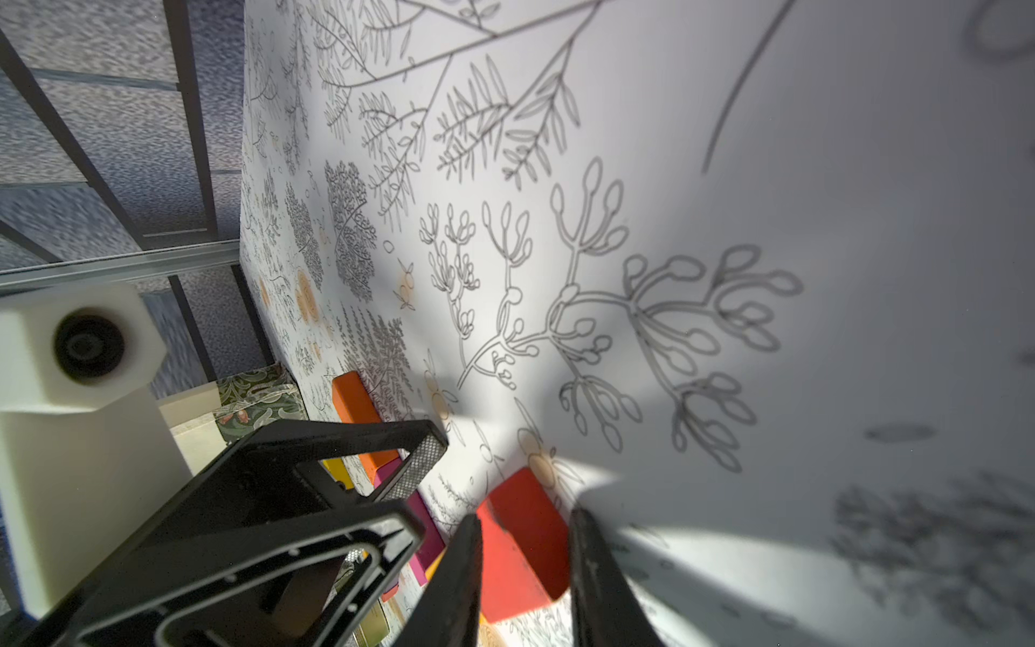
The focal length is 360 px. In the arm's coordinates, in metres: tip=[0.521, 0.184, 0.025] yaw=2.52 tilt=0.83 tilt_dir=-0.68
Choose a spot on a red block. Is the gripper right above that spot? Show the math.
Red block: pixel (524, 498)
Going straight down, the gripper lands at: (527, 530)
Error right in the image ~ -0.005 m
Error up in the image ~ 0.003 m
Image right, in the arm's axes = (cos(yaw), sin(yaw)) = (cos(2.52), sin(2.52)) = (-0.813, 0.582)
Image up, in the arm's axes = (-sin(yaw), cos(yaw)) = (-0.582, -0.813)
Move = error right * image right + error up * image up = -0.005 * (-0.813, 0.582) + 0.003 * (-0.582, -0.813) = (0.002, -0.005) m
Target = tip + move = (0.521, 0.184) + (0.002, -0.005) = (0.523, 0.179) m
Distance to move = sqrt(0.002**2 + (-0.005)**2) = 0.005 m
Lined up (within 0.02 m)? 0.005 < 0.02, so yes
